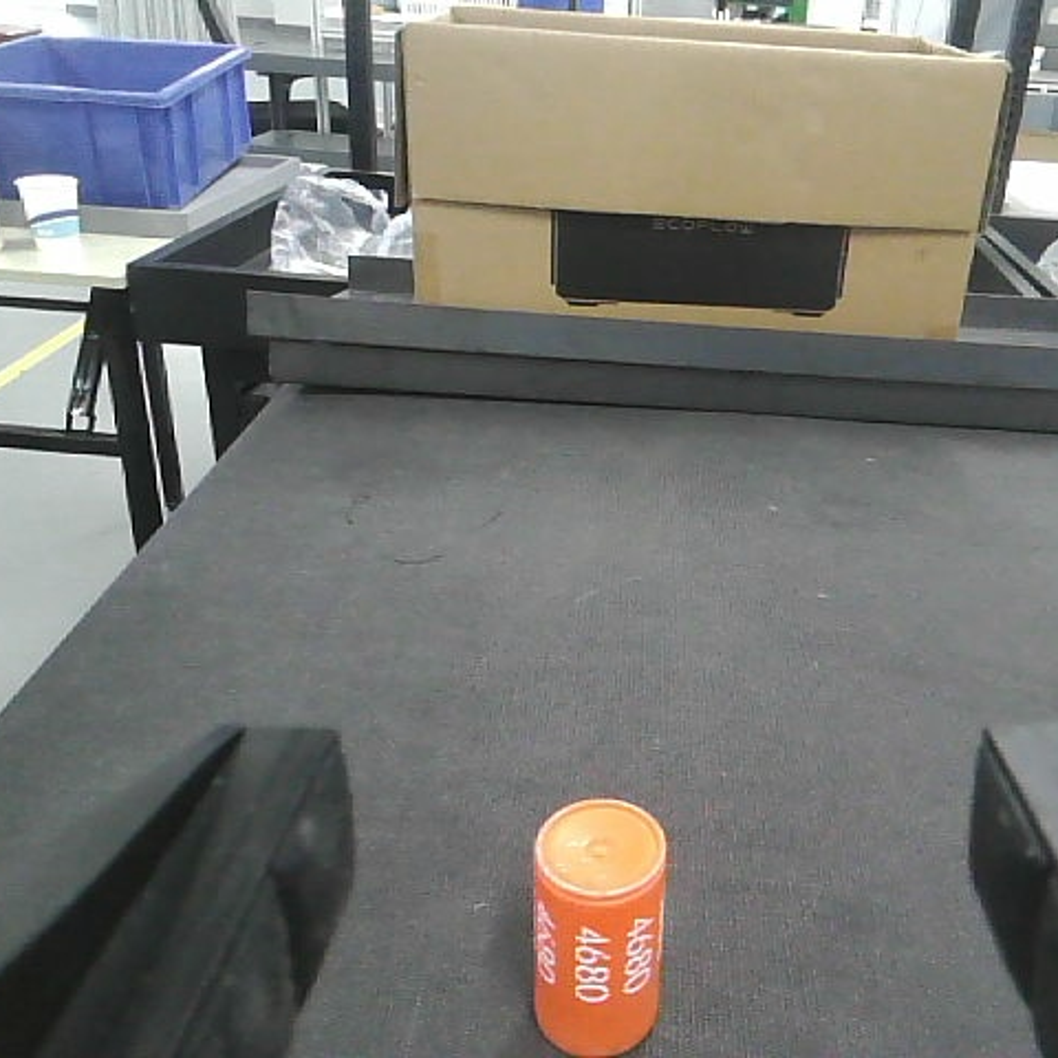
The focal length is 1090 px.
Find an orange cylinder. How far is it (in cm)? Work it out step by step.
Position in the image: (602, 924)
Opposite edges: (534, 927), (664, 927)
Size in the image = 664 - 534 = 130 px
Physical size ≈ 4.4 cm
Distance = focal length × physical size / size in the image = 1090 × 4.4 / 130 = 36.9 cm
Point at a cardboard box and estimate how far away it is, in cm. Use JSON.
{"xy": [699, 166], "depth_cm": 84.1}
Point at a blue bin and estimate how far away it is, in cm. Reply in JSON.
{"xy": [104, 109], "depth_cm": 133.2}
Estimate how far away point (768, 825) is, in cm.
49.2
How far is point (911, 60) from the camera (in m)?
0.818
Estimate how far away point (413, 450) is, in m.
0.817
